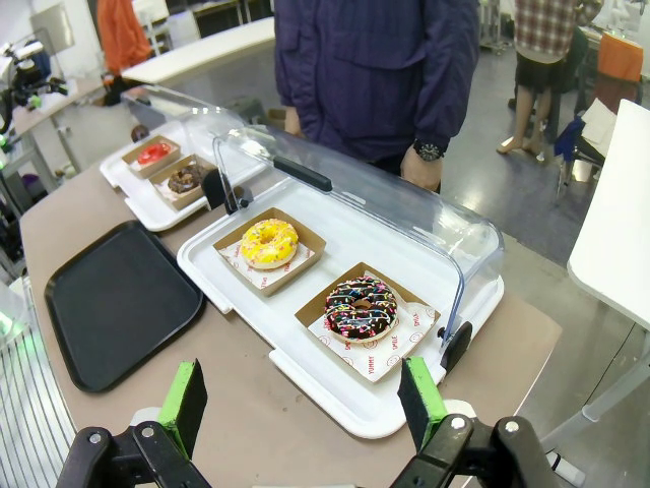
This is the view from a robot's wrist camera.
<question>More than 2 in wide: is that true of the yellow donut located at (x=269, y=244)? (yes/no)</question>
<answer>yes</answer>
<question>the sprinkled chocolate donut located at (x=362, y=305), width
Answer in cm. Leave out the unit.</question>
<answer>9.2</answer>
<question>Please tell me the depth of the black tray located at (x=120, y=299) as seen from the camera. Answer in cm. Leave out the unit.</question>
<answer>56.2</answer>
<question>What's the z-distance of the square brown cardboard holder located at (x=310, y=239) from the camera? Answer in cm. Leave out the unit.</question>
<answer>58.2</answer>
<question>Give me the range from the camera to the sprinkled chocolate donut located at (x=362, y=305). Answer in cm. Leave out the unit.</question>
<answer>46.1</answer>
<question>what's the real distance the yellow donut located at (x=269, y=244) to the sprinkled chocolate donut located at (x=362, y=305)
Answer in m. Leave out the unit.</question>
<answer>0.186</answer>
